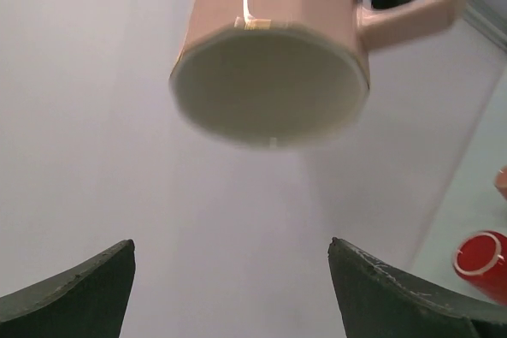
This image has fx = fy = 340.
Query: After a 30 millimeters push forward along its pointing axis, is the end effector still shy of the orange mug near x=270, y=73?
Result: yes
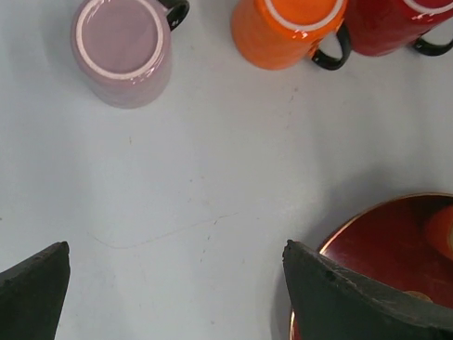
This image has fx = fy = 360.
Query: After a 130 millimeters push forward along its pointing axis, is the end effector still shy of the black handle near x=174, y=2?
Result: yes
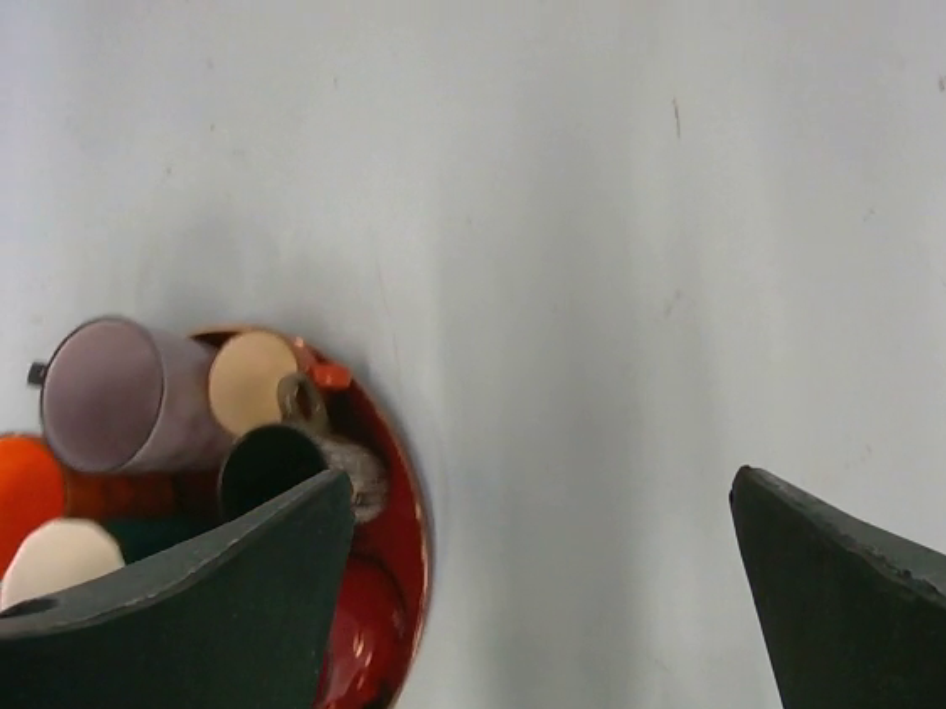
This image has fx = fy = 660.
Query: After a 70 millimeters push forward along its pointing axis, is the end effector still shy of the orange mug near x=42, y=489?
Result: yes
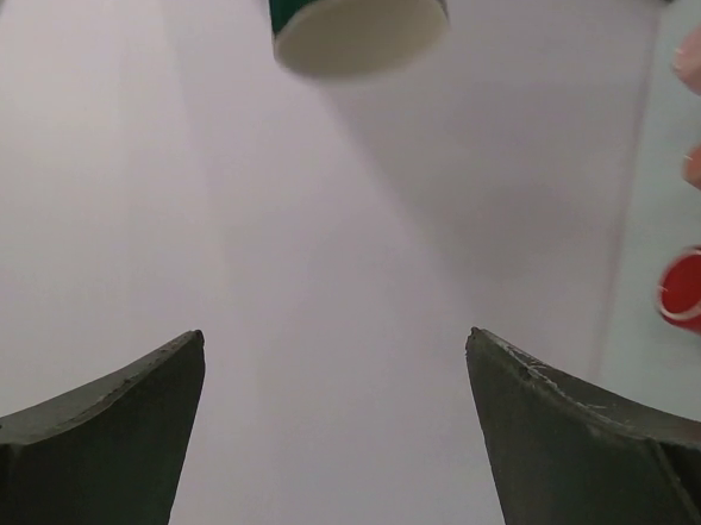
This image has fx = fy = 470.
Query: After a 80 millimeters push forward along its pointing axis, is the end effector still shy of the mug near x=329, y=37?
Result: yes
